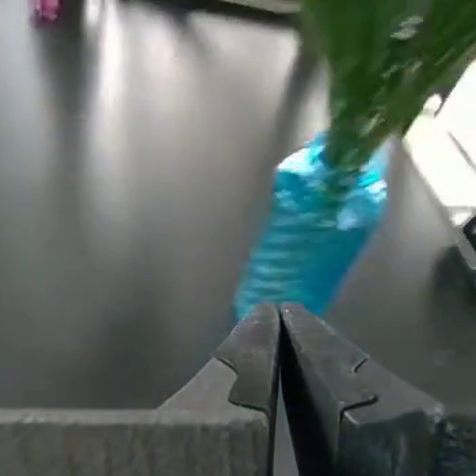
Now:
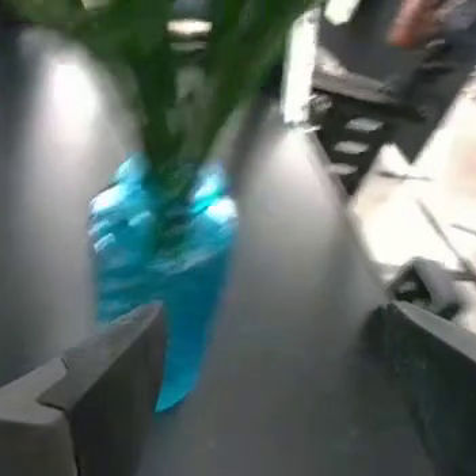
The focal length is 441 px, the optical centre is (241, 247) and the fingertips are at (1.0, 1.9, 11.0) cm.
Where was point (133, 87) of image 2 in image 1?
[342, 103]
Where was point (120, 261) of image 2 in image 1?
[292, 220]
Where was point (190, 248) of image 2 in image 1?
[349, 212]
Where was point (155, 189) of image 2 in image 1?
[332, 163]
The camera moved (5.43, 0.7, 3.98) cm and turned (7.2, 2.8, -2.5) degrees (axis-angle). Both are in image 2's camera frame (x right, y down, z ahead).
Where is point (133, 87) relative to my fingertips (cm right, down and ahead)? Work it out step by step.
Match in image 1: (342, 103)
Lens distortion: small
With the camera's turn undone = (342, 103) rotated by (-7.2, -2.8, 2.5) degrees = (321, 167)
Disparity in x = 321 - 133 = 188 px
Pixels from centre = 321 - 241 = 80 px
Depth = (focal length * move right - pixels from centre * move ahead) / disparity = (441 * 5.43 - 80 * 3.98) / 188 = (2394.63 - 318.4) / 188 = 2076.23 / 188 = 11.0 cm
Right of the camera = (x - centre x) * depth / focal length = (133 - 241) * 11.0 / 441 = -2.7 cm
Down from the camera = (y - centre y) * depth / focal length = (87 - 247) * 11.0 / 441 = -4.0 cm
Offset = (right, down, depth) - fingertips = (-2.7, -4.0, 11.0) - (1.0, 1.9, 11.0) = (-3.7, -5.9, 0.0) cm
Between the fingers? no
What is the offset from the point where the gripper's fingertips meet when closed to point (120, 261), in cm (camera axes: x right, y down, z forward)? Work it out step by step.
Match in image 1: (292, 220)
Lens distortion: small
With the camera's turn undone = (292, 220) rotated by (-7.2, -2.8, 2.5) degrees = (270, 277)
Disparity in x = 270 - 120 = 150 px
Pixels from centre = 270 - 241 = 29 px
Depth = (focal length * move right - pixels from centre * move ahead) / disparity = (441 * 5.43 - 29 * 3.98) / 150 = (2394.63 - 115.42) / 150 = 2279.21 / 150 = 15.2 cm
Right of the camera = (x - centre x) * depth / focal length = (120 - 241) * 15.2 / 441 = -4.2 cm
Down from the camera = (y - centre y) * depth / focal length = (261 - 247) * 15.2 / 441 = 0.5 cm
Offset = (right, down, depth) - fingertips = (-4.2, 0.5, 15.2) - (1.0, 1.9, 11.0) = (-5.2, -1.4, 4.2) cm
Between the fingers? no
